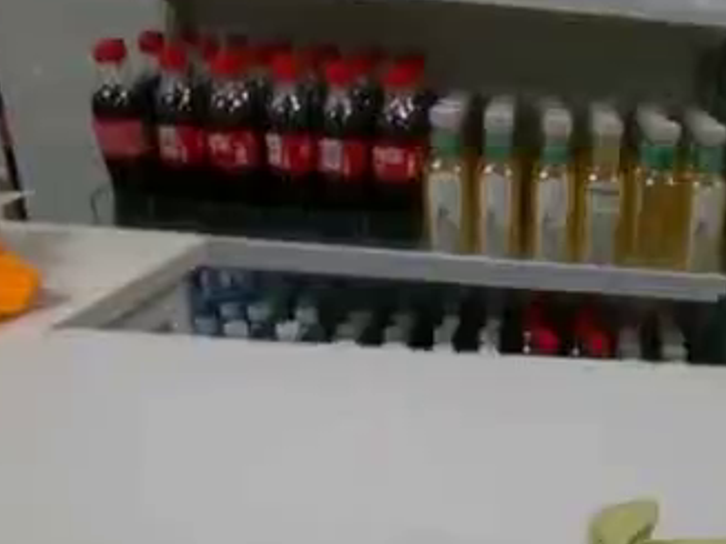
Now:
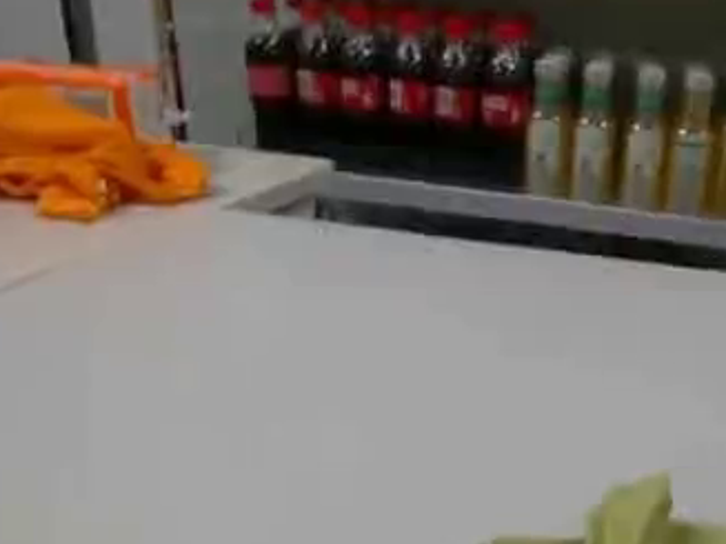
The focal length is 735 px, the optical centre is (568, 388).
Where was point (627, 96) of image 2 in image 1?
[531, 144]
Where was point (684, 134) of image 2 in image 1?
[595, 180]
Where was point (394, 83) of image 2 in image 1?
[270, 136]
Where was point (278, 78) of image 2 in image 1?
[133, 134]
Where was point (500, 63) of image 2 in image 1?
[391, 111]
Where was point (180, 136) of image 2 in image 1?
[18, 215]
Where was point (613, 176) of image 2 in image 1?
[522, 228]
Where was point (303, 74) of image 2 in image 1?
[163, 129]
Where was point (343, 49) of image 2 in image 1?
[209, 101]
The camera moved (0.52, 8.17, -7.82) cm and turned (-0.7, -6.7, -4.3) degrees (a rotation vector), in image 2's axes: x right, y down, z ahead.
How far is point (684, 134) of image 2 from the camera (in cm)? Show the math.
In image 1: (595, 180)
Lens distortion: small
Without the rotation = (595, 180) rotated by (0.7, 6.7, 4.3) degrees = (698, 174)
Parallax in y = 174 - 134 = 40 px
Pixels from centre = 174 - 388 = -214 px
Depth = (focal length * move down - pixels from centre * move ahead) / parallax = (735 * 8.17 - (-214) * (-7.82)) / 40 = (6004.95 - 1673.48) / 40 = 4331.47 / 40 = 108.3 cm
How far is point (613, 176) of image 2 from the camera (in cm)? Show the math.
In image 1: (522, 228)
Lens distortion: small
Without the rotation = (522, 228) rotated by (0.7, 6.7, 4.3) degrees = (620, 219)
Parallax in y = 219 - 176 = 43 px
Pixels from centre = 219 - 388 = -169 px
Depth = (focal length * move down - pixels from centre * move ahead) / parallax = (735 * 8.17 - (-169) * (-7.82)) / 43 = (6004.95 - 1321.58) / 43 = 4683.37 / 43 = 108.9 cm
